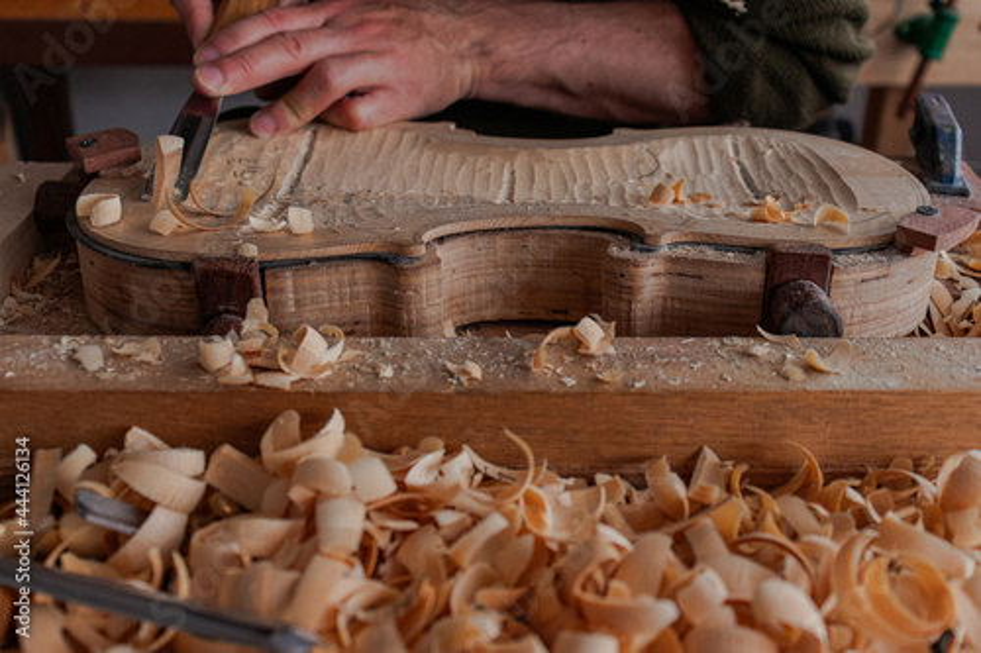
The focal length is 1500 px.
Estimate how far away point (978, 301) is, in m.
0.69
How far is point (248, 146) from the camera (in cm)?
73.6
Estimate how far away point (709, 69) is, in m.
0.86
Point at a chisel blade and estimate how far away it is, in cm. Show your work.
Pixel: (193, 138)
Edges: (175, 199), (206, 97)
Size in the image = sqrt((206 - 175)**2 + (199 - 97)**2) = 107 px
Physical size ~ 5.1 cm
Distance = focal length * physical size / size in the image = 1500 * 5.1 / 107 = 71.5 cm
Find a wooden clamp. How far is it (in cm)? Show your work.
Pixel: (799, 293)
Edges: (793, 246), (807, 336)
Size in the image = sqrt((807 - 793)**2 + (336 - 246)**2) = 91 px
Physical size ~ 3.8 cm
Distance = focal length * physical size / size in the image = 1500 * 3.8 / 91 = 62.6 cm
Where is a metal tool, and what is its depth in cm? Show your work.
Pixel: (938, 146)
Edges: (927, 93), (948, 193)
Size in the image = sqrt((948 - 927)**2 + (193 - 93)**2) = 102 px
Physical size ~ 4.9 cm
Distance = focal length * physical size / size in the image = 1500 * 4.9 / 102 = 72.1 cm
